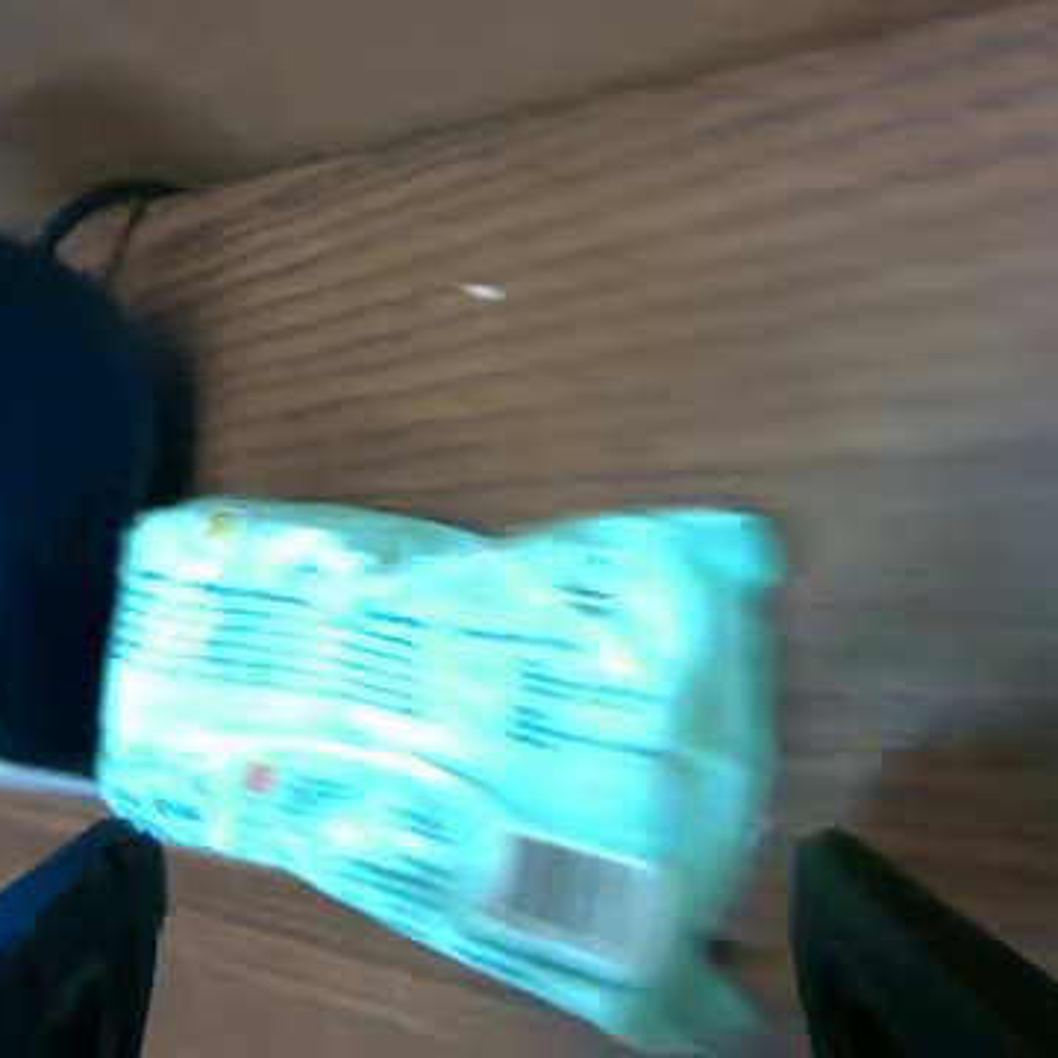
A gripper closing on the small barcode at column 580, row 894 needs an opening of about 1.4 cm.
The longest measurement of the small barcode at column 580, row 894 is around 2.3 cm.
By my estimate, the small barcode at column 580, row 894 is 14.8 cm from the camera.
